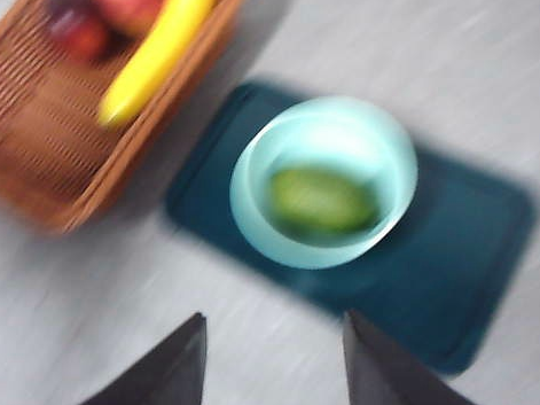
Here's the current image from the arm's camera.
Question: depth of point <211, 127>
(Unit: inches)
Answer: roughly 17.9 inches

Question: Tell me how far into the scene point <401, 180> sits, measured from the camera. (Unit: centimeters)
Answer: roughly 35.1 centimeters

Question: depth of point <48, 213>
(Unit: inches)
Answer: roughly 15.3 inches

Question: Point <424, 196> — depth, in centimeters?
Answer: roughly 39.9 centimeters

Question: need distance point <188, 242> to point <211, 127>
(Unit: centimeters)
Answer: roughly 10.4 centimeters

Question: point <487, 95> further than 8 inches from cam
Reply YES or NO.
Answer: YES

